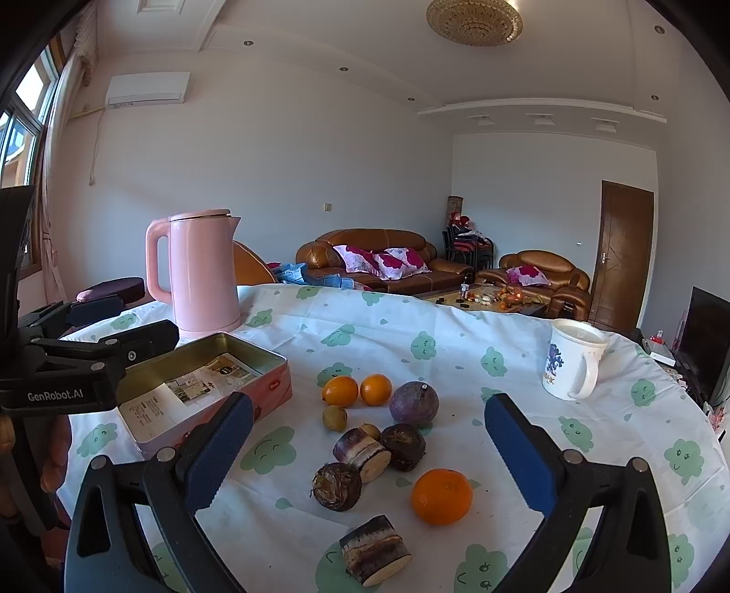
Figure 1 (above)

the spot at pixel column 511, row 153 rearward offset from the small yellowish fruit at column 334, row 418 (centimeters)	325
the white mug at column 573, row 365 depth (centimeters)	30
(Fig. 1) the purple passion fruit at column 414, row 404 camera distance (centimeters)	26
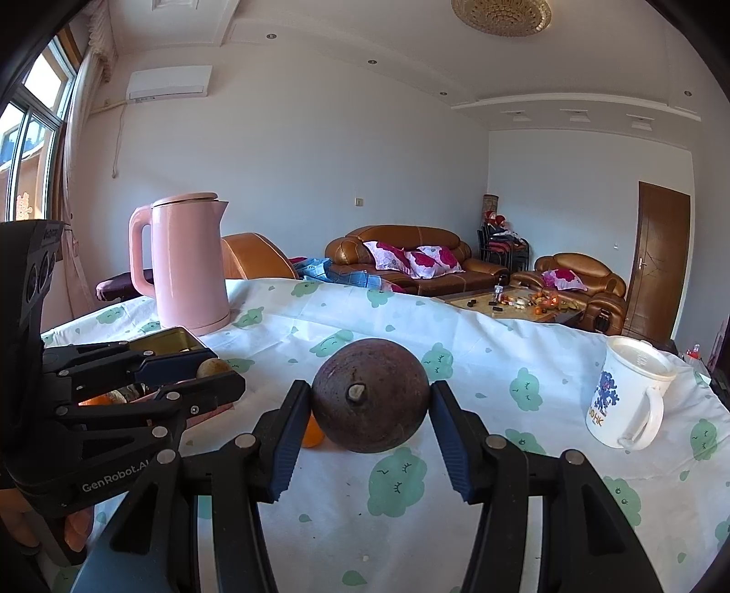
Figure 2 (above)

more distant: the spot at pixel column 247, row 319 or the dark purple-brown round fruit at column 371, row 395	spot at pixel column 247, row 319
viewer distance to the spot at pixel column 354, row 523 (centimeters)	15
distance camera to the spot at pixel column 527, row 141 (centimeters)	329
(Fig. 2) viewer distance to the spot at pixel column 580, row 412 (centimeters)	25
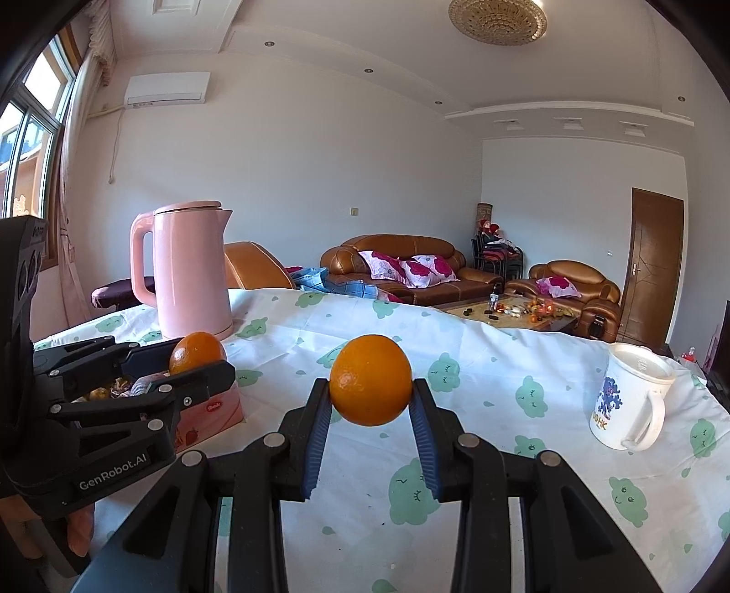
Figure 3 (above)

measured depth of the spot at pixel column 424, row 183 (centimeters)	344
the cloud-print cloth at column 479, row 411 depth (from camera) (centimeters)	28
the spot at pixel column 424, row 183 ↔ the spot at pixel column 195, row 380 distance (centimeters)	387
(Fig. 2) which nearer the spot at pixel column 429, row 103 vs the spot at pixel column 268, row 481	spot at pixel column 268, row 481
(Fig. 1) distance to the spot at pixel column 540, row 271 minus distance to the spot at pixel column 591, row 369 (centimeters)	276
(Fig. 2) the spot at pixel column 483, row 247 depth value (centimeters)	383
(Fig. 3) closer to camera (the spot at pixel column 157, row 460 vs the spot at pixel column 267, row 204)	spot at pixel column 157, row 460
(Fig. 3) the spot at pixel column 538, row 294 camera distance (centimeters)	281
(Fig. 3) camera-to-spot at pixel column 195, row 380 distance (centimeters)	12
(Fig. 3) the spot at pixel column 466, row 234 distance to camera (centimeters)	419
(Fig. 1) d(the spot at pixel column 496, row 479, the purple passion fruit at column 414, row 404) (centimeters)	11
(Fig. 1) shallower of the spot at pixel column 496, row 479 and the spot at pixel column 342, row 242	spot at pixel column 496, row 479
